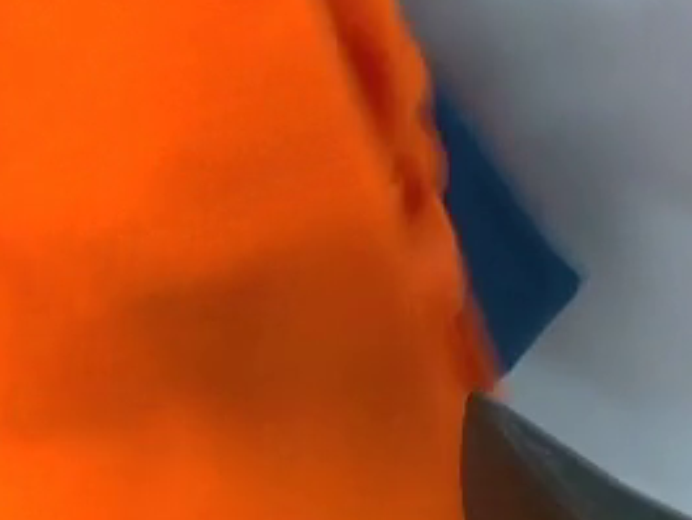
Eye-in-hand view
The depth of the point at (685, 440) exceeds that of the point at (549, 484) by 185 mm.
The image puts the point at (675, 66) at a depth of 244 mm.
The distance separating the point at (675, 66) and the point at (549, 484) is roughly 161 mm.
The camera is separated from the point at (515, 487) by 119 mm.
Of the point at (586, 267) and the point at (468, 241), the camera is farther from the point at (586, 267).
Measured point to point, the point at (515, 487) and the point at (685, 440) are 192 mm apart.
